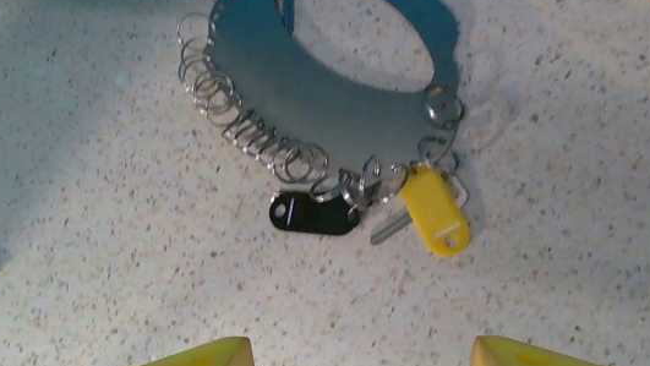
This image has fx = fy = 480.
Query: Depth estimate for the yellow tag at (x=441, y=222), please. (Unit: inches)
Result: The depth is 9.0 in.
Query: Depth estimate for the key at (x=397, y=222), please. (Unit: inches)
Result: The depth is 9.4 in.
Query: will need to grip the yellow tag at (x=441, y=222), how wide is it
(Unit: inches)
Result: That'd be about 0.9 in.
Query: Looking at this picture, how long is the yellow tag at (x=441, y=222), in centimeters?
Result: 4.4 cm.
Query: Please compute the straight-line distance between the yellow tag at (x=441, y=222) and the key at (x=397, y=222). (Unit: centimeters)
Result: 2.3 cm
